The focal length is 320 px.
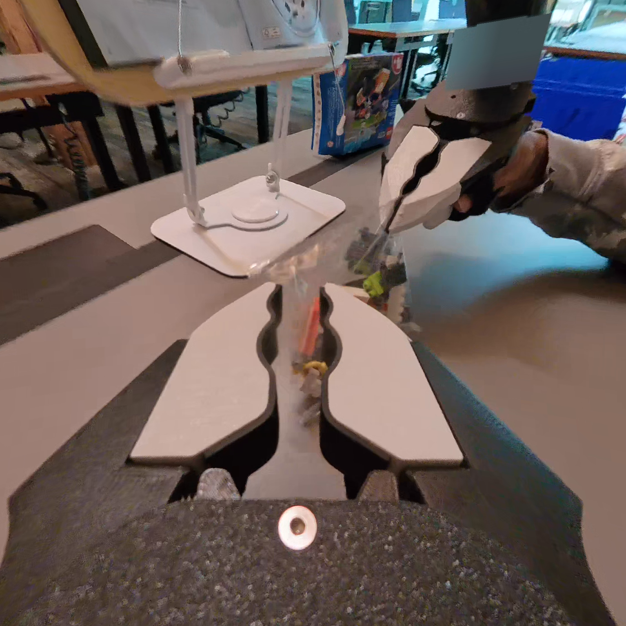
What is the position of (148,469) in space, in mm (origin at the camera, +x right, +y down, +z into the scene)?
(-32, 30, 60)

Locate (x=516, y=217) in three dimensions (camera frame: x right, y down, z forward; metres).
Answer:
(0.284, -0.135, 0.452)

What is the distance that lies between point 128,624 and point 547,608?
54 mm

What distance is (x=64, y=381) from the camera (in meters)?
0.232

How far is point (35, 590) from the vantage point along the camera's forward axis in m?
0.044

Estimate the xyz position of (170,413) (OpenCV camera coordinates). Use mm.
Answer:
(-32, 23, 70)

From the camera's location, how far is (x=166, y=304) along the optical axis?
11.59 inches

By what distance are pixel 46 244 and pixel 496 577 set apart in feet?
1.531

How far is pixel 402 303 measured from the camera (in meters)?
0.240

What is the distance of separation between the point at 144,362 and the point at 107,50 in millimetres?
219

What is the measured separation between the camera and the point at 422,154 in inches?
9.48

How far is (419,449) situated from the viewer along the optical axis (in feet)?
0.217

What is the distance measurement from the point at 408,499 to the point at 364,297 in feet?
0.493

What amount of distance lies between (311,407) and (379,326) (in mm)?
145

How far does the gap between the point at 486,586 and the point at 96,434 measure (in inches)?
2.88

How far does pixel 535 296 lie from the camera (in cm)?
33.0

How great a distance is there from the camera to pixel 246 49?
10.93 inches

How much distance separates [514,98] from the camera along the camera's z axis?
23.3 centimetres
